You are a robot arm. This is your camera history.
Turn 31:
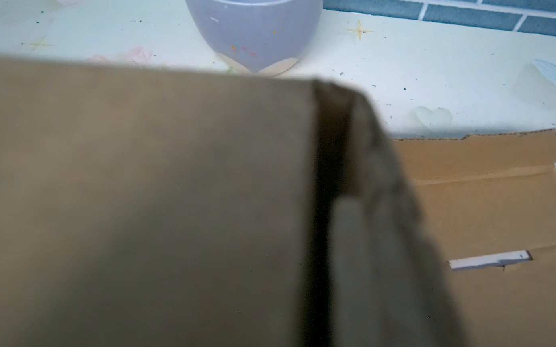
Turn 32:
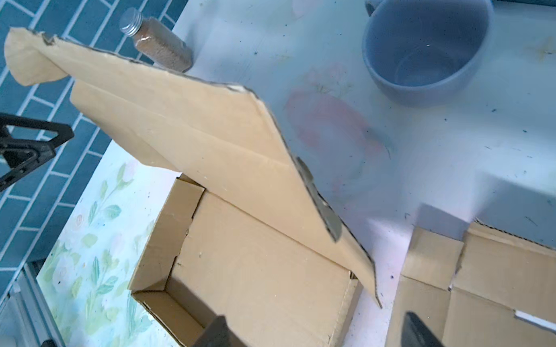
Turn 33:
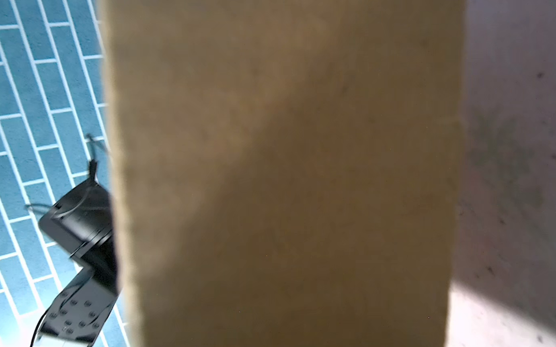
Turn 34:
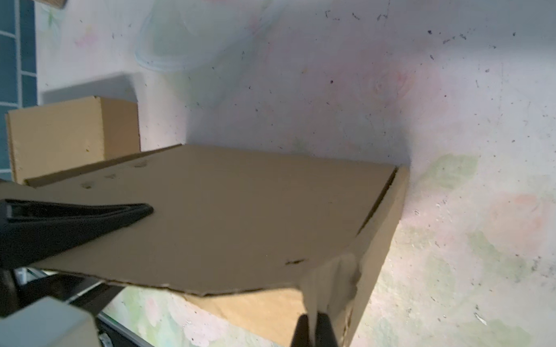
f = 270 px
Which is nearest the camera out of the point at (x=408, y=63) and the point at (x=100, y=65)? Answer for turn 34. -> The point at (x=408, y=63)
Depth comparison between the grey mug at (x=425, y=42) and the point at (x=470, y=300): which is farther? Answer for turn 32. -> The grey mug at (x=425, y=42)
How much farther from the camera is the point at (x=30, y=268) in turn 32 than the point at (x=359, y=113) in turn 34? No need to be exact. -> 406 mm
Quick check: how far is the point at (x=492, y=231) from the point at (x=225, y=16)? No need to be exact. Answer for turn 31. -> 235 mm
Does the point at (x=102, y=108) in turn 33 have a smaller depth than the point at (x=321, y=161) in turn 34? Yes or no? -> No
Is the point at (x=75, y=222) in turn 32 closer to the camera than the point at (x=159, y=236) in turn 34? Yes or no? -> No
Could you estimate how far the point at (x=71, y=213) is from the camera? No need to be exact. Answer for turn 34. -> 192 mm
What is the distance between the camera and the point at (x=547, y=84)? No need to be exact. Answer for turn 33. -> 67 mm
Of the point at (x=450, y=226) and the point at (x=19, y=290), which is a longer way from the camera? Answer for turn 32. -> The point at (x=19, y=290)
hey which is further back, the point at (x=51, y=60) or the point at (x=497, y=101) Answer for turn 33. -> The point at (x=51, y=60)
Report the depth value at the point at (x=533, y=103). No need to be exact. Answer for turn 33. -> 71 mm
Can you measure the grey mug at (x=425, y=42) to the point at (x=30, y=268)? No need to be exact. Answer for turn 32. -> 869 mm
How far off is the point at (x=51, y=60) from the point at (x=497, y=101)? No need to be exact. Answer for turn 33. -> 765 mm
